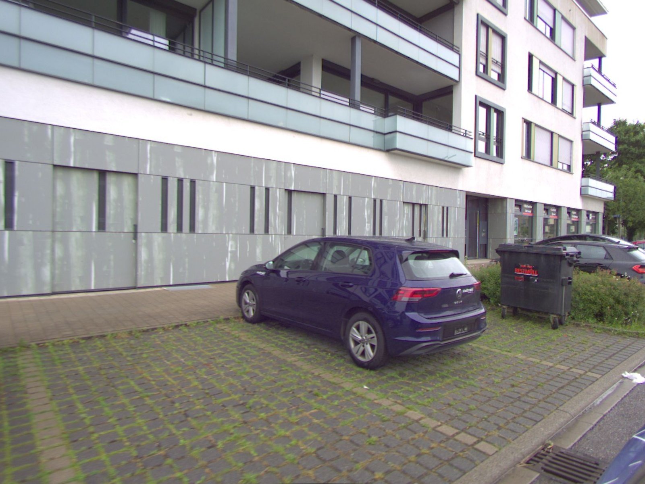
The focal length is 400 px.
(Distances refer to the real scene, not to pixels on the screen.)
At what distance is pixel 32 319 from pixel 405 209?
11868 mm

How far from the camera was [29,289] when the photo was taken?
24.9 ft

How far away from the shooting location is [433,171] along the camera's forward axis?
1577cm

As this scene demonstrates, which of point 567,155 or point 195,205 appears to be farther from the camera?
point 567,155

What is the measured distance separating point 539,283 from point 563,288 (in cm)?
35

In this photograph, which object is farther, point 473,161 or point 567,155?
point 567,155

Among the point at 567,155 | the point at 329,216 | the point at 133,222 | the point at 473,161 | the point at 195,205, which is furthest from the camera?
the point at 567,155

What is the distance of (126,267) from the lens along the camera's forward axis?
29.0 ft

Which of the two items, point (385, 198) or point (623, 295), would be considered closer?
point (623, 295)

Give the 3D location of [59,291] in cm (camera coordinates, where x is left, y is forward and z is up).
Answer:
(532, 813, -96)

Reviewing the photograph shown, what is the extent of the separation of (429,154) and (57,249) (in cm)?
1208

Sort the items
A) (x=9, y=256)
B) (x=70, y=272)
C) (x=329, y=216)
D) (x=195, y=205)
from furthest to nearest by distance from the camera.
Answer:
(x=329, y=216), (x=195, y=205), (x=70, y=272), (x=9, y=256)

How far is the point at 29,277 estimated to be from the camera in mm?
7611

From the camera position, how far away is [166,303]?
24.0 feet

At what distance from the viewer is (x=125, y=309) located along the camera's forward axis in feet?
21.9

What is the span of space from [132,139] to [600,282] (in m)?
9.70

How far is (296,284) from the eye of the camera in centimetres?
562

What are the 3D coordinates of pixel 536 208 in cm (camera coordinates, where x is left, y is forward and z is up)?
(-1203, 2241, 180)

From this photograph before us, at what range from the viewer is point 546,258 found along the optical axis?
22.3 feet

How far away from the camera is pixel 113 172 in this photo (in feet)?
28.2

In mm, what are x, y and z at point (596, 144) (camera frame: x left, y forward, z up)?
(-19523, 28361, 6692)

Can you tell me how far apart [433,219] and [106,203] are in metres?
11.6

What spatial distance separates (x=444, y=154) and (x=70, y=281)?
507 inches
